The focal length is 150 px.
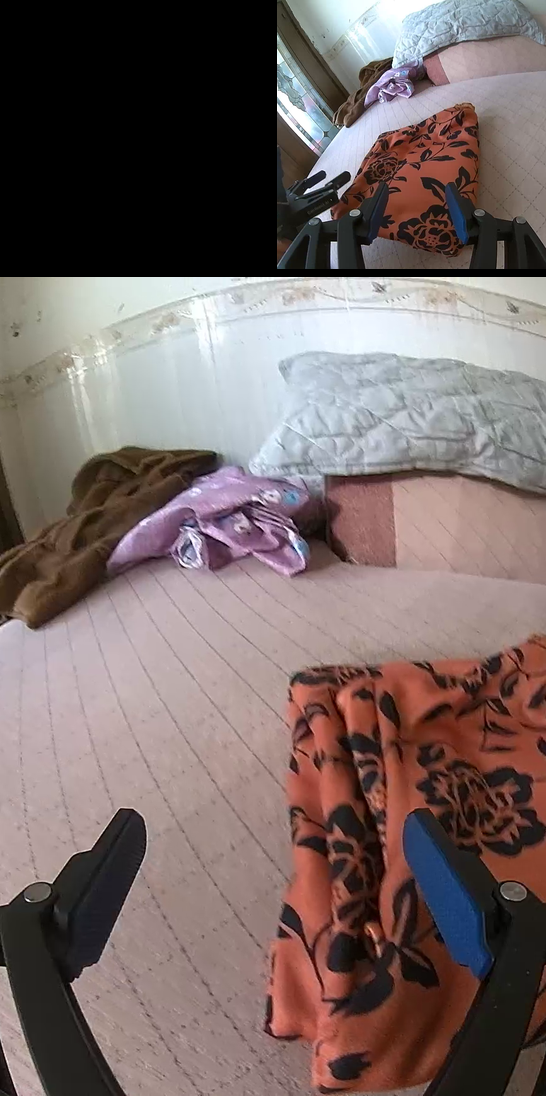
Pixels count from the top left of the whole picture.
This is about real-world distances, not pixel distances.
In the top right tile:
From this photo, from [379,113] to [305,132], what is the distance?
72.7 centimetres

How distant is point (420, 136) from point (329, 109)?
1.091 metres

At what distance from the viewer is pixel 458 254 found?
11.4 centimetres

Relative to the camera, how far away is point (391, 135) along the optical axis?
31.9 cm

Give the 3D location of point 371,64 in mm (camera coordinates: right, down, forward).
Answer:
(-298, -527, 965)

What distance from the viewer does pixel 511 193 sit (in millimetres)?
157

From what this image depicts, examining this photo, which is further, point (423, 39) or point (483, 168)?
point (423, 39)

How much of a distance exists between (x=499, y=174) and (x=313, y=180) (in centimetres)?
34.0

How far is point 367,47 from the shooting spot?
91.1cm

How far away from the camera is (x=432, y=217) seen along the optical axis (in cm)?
13.5

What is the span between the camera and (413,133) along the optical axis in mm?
297

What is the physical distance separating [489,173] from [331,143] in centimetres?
77.0

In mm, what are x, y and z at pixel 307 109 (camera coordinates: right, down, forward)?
(-821, -221, 916)

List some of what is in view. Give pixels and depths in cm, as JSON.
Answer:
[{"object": "garment", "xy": [422, 176], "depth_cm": 19.0}]

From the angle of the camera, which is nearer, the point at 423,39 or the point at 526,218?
the point at 526,218

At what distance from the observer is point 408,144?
29.7cm

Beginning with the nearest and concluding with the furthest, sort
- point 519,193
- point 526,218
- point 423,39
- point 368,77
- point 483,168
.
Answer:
point 526,218 → point 519,193 → point 483,168 → point 423,39 → point 368,77

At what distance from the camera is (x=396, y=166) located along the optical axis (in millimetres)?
249
